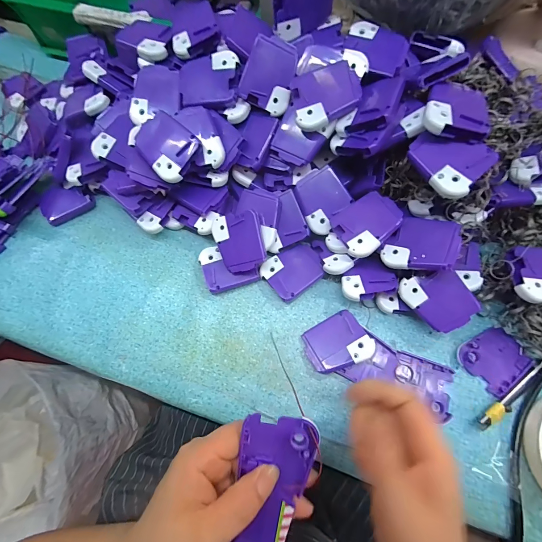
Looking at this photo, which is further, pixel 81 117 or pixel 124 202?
pixel 81 117

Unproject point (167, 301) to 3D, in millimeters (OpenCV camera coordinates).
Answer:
(-114, 33, 326)

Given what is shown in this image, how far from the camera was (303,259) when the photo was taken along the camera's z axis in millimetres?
324

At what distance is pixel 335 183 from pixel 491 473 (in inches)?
11.90

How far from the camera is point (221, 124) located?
0.307 m

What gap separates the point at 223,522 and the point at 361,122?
0.318 m

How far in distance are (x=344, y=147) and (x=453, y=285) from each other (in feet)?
0.548

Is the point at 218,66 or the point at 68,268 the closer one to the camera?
the point at 218,66

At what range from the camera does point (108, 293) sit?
33.1 cm

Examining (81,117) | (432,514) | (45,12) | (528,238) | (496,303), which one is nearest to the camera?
(432,514)

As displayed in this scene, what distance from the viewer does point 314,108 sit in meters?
0.274

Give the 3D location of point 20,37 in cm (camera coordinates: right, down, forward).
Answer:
(-39.8, -37.1, 46.8)

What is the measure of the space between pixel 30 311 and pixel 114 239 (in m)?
0.117

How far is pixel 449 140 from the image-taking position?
250 mm

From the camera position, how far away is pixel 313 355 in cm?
29.4

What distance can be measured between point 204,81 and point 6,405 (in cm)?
79.3

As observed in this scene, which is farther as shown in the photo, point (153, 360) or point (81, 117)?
point (81, 117)

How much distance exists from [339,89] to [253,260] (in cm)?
17.9

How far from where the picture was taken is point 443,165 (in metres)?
0.249

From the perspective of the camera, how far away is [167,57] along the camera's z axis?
324 millimetres

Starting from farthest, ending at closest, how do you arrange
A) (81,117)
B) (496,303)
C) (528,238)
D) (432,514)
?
1. (81,117)
2. (496,303)
3. (528,238)
4. (432,514)

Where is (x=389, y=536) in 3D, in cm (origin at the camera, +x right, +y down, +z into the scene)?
(7.1, 15.9, 17.7)

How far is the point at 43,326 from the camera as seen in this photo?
1.055 feet
